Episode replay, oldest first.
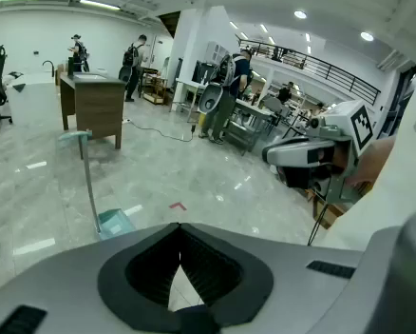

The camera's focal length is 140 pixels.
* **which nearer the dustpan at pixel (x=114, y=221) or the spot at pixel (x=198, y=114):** the dustpan at pixel (x=114, y=221)
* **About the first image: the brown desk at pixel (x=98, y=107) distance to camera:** 3.0 feet
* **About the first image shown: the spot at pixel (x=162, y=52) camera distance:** 15.8 feet
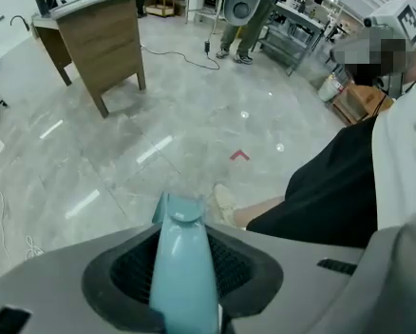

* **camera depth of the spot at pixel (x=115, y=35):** 1.6 feet
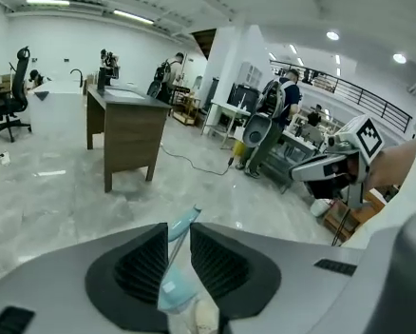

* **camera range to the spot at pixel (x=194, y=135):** 9.4 feet
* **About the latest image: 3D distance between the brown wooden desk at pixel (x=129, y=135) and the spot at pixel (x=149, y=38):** 16.8 feet
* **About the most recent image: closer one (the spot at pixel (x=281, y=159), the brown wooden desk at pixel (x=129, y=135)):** the brown wooden desk at pixel (x=129, y=135)
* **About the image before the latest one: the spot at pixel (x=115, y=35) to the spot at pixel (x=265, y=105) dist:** 4.3 feet
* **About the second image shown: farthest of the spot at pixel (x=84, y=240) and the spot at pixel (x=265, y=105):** the spot at pixel (x=265, y=105)
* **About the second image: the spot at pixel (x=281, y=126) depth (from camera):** 4.0 feet
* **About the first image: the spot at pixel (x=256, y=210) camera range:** 4.8 feet
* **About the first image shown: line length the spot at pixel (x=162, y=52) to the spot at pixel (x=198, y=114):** 14.2 feet
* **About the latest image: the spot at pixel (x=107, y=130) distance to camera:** 2.3 feet
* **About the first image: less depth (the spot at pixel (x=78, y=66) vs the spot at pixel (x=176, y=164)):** the spot at pixel (x=176, y=164)
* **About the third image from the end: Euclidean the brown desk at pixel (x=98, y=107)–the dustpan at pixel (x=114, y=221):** 3.1 feet
